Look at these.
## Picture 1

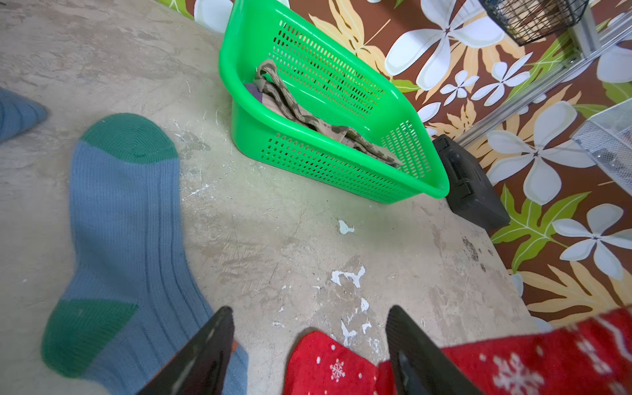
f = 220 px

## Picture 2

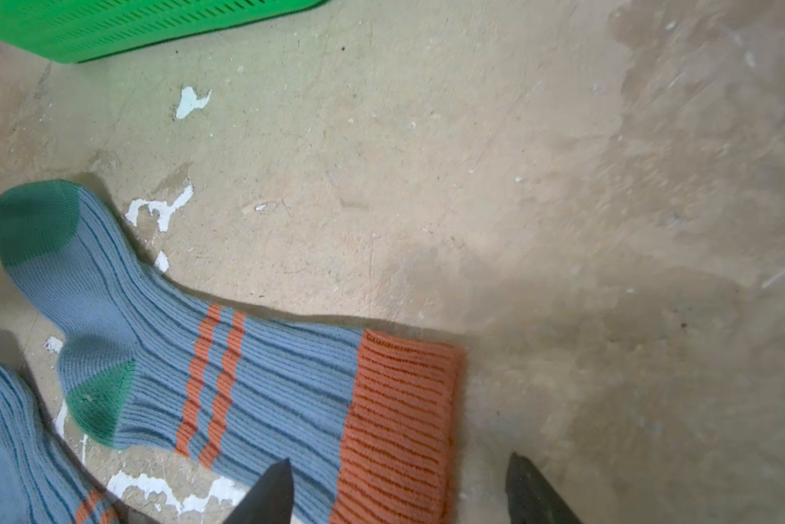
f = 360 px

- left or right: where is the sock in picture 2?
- Left
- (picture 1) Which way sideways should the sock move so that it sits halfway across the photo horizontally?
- Right
